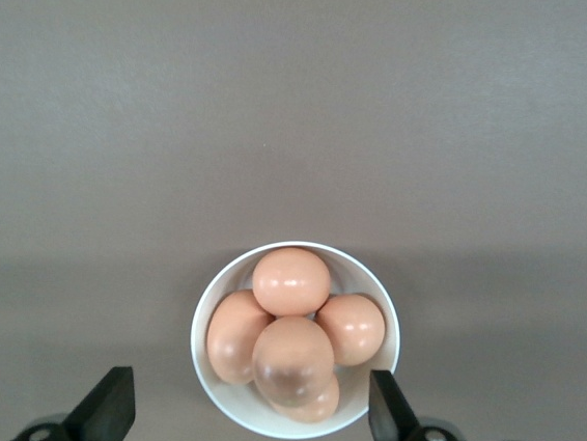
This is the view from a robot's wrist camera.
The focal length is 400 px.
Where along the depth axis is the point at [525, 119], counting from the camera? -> 259mm
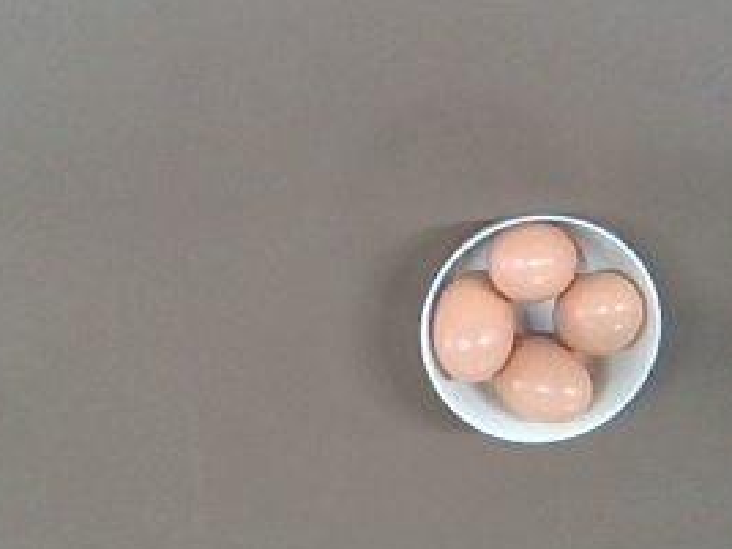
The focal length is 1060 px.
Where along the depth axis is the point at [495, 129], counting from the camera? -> 540mm
